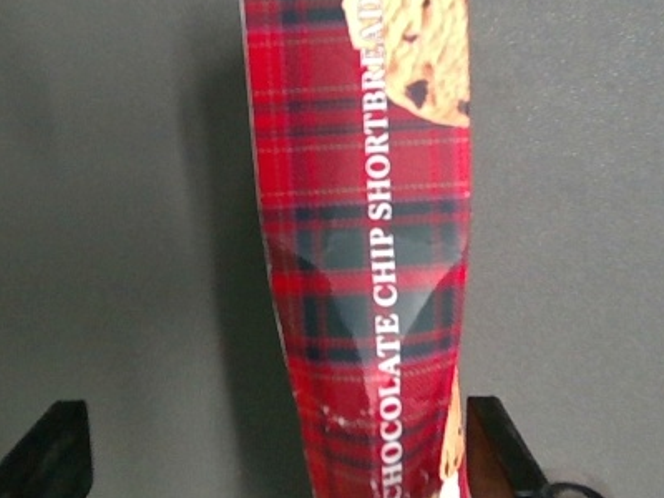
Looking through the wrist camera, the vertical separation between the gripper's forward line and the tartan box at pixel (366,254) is forty-eight millimetres up.
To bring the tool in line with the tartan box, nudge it right.
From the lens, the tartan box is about one hundred eighteen millimetres away.
